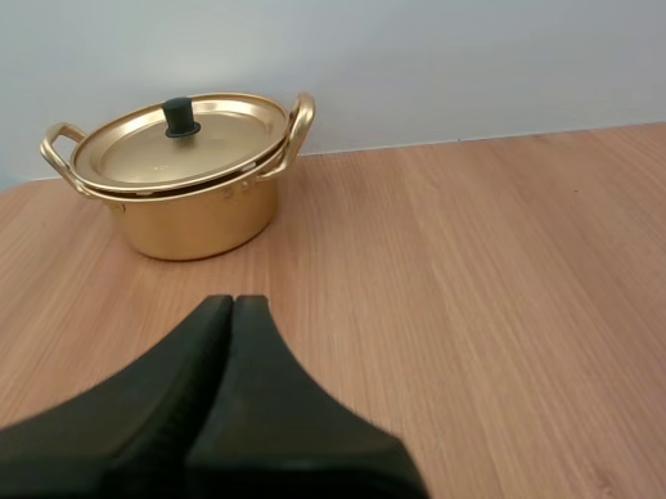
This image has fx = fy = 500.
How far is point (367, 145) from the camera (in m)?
0.49
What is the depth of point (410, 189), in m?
0.42
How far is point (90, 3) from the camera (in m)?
0.43
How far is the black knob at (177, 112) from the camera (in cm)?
37.2
